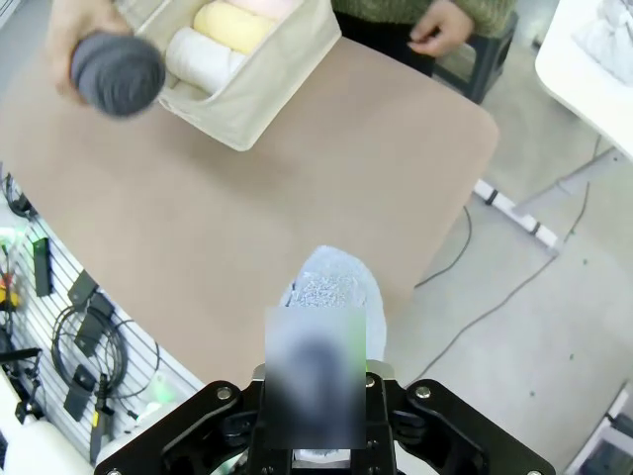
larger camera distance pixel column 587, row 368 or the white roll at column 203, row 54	Pixel column 587, row 368.
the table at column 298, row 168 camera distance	53 cm.
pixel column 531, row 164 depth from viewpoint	133 cm.
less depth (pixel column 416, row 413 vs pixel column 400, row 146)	Pixel column 416, row 413.
